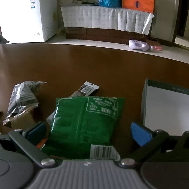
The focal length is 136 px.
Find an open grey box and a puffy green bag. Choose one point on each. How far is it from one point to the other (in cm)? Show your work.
Open grey box: at (175, 106), depth ≈ 22.1 cm
Puffy green bag: at (84, 123), depth ≈ 13.8 cm
Difference across the image ≈ 17.6 cm
Depth difference = 22.1 - 13.8 = 8.3 cm
Total distance = √(difference across the image² + depth difference²) = √(17.6² + 8.3²) = 19.5 cm
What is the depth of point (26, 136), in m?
0.09
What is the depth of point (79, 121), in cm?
13.9
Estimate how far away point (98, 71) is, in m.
0.35
